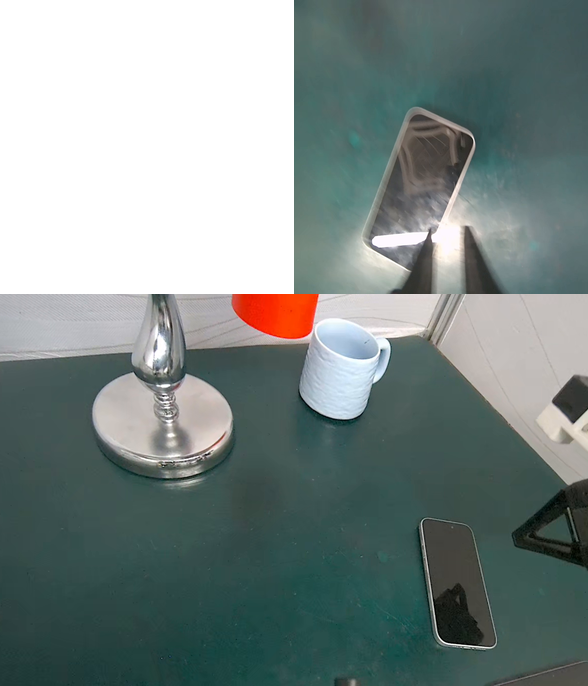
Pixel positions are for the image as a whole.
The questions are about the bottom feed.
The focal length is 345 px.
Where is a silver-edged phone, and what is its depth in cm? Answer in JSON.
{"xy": [457, 585], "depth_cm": 39.3}
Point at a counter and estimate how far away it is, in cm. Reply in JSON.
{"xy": [173, 610], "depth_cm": 30.0}
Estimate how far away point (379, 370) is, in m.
0.515
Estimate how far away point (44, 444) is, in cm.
35.0
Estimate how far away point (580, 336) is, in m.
0.553
